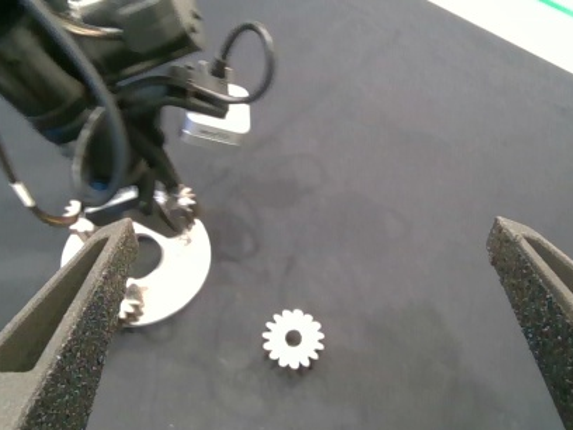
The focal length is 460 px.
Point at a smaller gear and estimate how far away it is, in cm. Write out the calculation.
Location: (294, 336)
Endpoints: (272, 321), (317, 358)
Size in the image = √((317 - 272)² + (358 - 321)²) = 58 px
Physical size ≈ 5.0 cm
Depth = focal length · physical size / size in the image = 460 · 5.0 / 58 = 39.7 cm
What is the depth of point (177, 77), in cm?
29.3
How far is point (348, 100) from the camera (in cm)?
54.8
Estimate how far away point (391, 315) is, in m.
0.42
